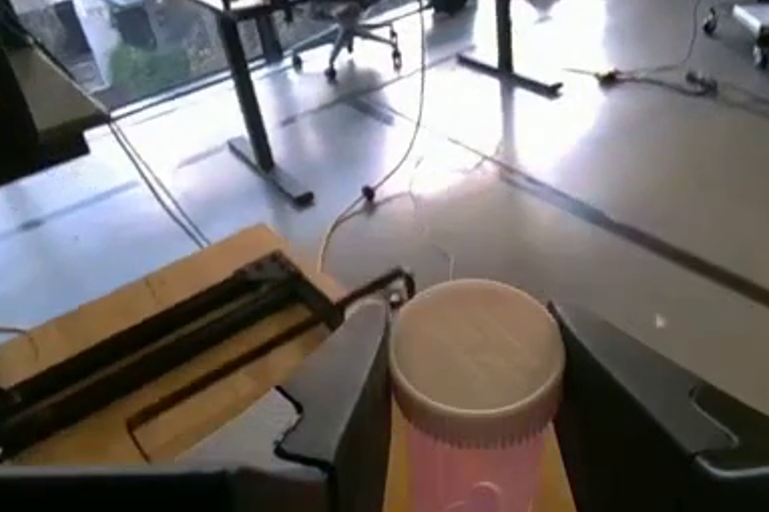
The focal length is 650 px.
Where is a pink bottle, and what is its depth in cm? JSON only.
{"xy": [476, 348], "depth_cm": 9.3}
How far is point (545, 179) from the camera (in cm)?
245.5
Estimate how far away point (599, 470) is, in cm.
8.1
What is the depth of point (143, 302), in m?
0.75
